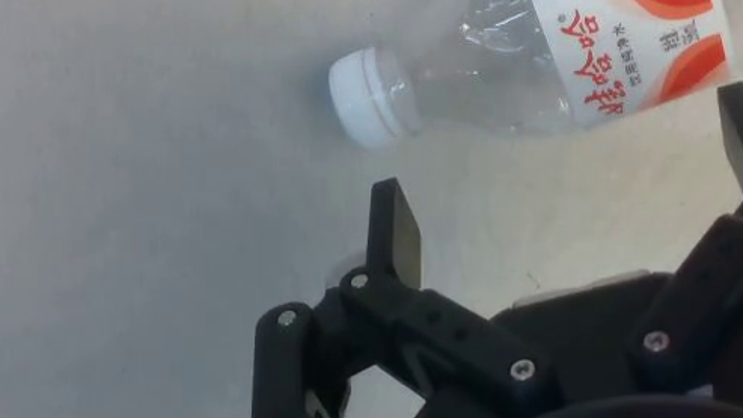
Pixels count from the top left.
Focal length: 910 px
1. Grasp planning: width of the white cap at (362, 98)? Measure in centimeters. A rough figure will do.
Roughly 2 cm.
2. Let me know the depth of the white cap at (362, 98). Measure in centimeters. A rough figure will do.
29 cm or so.
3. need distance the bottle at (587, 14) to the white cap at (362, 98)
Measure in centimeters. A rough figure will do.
approx 8 cm
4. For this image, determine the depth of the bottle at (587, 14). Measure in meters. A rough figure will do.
I'd estimate 0.26 m.
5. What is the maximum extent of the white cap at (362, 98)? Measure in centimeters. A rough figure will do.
3 cm end to end.
